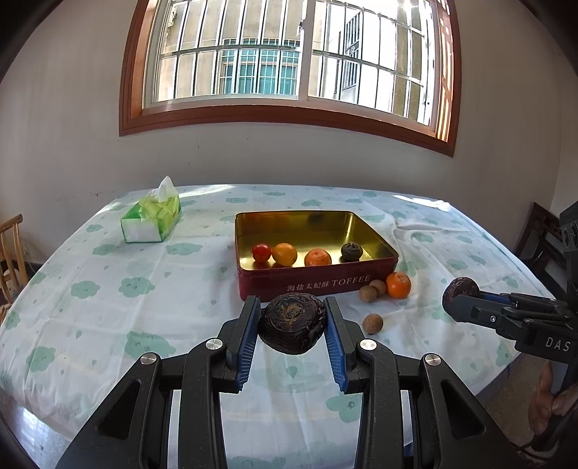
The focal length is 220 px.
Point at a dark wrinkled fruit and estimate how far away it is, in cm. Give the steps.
Pixel: (292, 323)
Opposite edges: (261, 313), (323, 331)
Size in pixels = √((323 - 261)² + (331 - 313)²) = 65 px
Physical size ≈ 3.2 cm
Distance = focal length × physical size / size in pixels = 220 × 3.2 / 65 = 10.8 cm
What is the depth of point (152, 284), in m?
0.278
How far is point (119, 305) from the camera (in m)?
0.230
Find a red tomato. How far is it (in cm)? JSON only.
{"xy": [262, 251], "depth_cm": 34.0}
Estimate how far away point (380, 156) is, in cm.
82.8
